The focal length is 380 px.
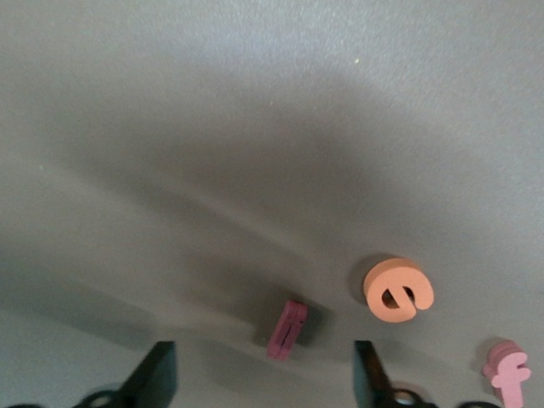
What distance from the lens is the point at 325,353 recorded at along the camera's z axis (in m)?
0.16

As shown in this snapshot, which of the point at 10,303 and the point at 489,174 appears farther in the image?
the point at 10,303

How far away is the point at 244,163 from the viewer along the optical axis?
0.442ft

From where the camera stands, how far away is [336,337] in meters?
0.16

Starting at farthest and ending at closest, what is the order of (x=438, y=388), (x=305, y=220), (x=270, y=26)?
1. (x=438, y=388)
2. (x=305, y=220)
3. (x=270, y=26)

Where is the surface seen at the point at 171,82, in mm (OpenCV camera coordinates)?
(-33, -40, 127)

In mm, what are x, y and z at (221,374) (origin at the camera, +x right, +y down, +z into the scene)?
(-22, 76, 165)

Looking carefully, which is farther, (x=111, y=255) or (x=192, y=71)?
(x=111, y=255)

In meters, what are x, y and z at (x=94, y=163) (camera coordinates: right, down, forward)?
(-0.063, -0.014, 0.136)

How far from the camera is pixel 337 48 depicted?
122mm

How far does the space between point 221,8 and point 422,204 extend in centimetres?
9.6

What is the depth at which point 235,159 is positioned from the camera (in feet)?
0.44

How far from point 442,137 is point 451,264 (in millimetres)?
51

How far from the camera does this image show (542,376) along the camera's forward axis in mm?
163

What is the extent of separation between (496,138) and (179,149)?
112 millimetres

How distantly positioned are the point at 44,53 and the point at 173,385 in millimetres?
130

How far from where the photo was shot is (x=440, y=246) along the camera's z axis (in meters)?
0.14

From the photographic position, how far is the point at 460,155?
5.20 inches

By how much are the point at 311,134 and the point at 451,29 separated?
2.20 inches

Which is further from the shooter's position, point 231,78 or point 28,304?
point 28,304

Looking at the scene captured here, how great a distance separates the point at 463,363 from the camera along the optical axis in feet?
0.53

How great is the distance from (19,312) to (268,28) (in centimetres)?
14.8

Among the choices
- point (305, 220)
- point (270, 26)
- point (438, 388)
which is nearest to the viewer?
point (270, 26)
